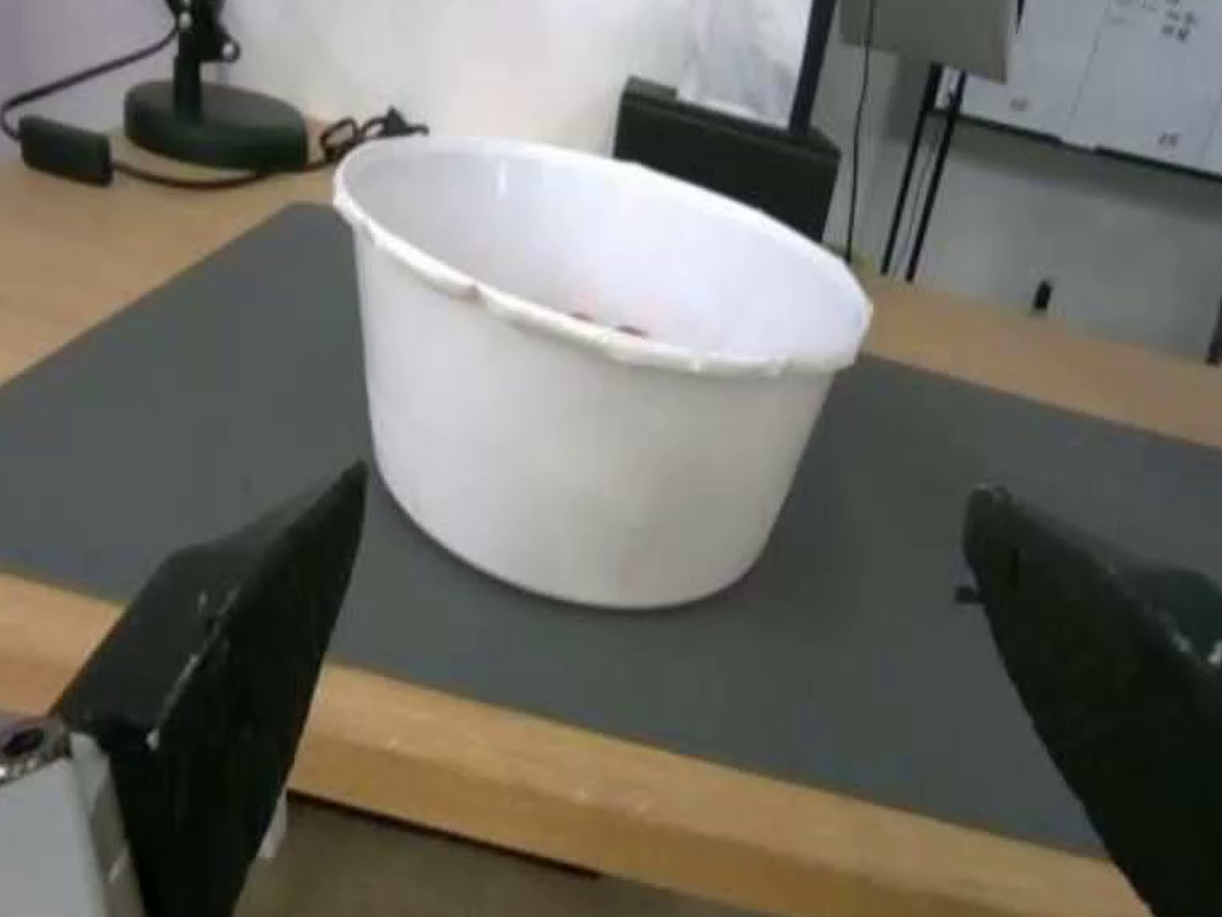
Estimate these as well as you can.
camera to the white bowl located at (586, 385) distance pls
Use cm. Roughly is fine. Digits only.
25
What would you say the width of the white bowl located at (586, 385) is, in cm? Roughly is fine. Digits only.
18
